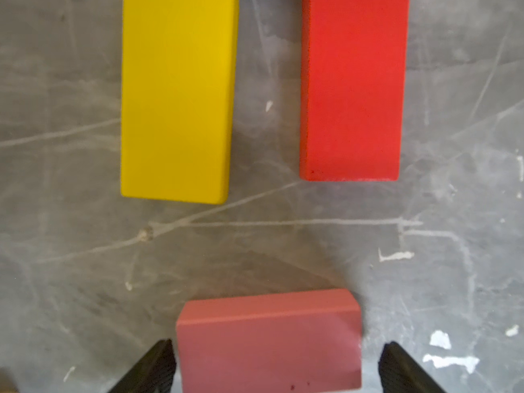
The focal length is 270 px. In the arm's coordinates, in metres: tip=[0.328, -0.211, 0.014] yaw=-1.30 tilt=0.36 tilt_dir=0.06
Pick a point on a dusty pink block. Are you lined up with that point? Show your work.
Dusty pink block: pixel (268, 346)
Where the gripper would land: (272, 356)
Error right in the picture: about -0.002 m
Error up in the picture: about 0.009 m
Picture right, in the arm's axes = (cos(yaw), sin(yaw)) = (cos(-1.30), sin(-1.30)) = (0.267, -0.964)
Picture up, in the arm's axes = (-sin(yaw), cos(yaw)) = (0.964, 0.267)
Move = error right * picture right + error up * picture up = -0.002 * (0.267, -0.964) + 0.009 * (0.964, 0.267) = (0.008, 0.004) m
Target = tip + move = (0.328, -0.211) + (0.008, 0.004) = (0.336, -0.207) m
Distance to move = sqrt(0.008^2 + 0.004^2) = 0.009 m
Lined up (within 0.02 m)? 0.009 < 0.02, so yes
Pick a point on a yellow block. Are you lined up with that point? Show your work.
Yellow block: pixel (177, 86)
Where the gripper would land: (272, 356)
Error right in the picture: about -0.027 m
Error up in the picture: about 0.083 m
Picture right, in the arm's axes = (cos(yaw), sin(yaw)) = (cos(-1.30), sin(-1.30)) = (0.267, -0.964)
Picture up, in the arm's axes = (-sin(yaw), cos(yaw)) = (0.964, 0.267)
Move = error right * picture right + error up * picture up = -0.027 * (0.267, -0.964) + 0.083 * (0.964, 0.267) = (0.073, 0.048) m
Target = tip + move = (0.328, -0.211) + (0.073, 0.048) = (0.401, -0.163) m
Distance to move = sqrt(0.073^2 + 0.048^2) = 0.087 m
Lined up (within 0.02 m)? 0.087 >= 0.02, so no
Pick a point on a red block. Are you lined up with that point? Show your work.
Red block: pixel (353, 75)
Where the gripper would land: (272, 356)
Error right in the picture: about 0.024 m
Error up in the picture: about 0.087 m
Picture right, in the arm's axes = (cos(yaw), sin(yaw)) = (cos(-1.30), sin(-1.30)) = (0.267, -0.964)
Picture up, in the arm's axes = (-sin(yaw), cos(yaw)) = (0.964, 0.267)
Move = error right * picture right + error up * picture up = 0.024 * (0.267, -0.964) + 0.087 * (0.964, 0.267) = (0.090, 0.000) m
Target = tip + move = (0.328, -0.211) + (0.090, 0.000) = (0.418, -0.211) m
Distance to move = sqrt(0.090^2 + 0.000^2) = 0.090 m
Lined up (within 0.02 m)? 0.090 >= 0.02, so no
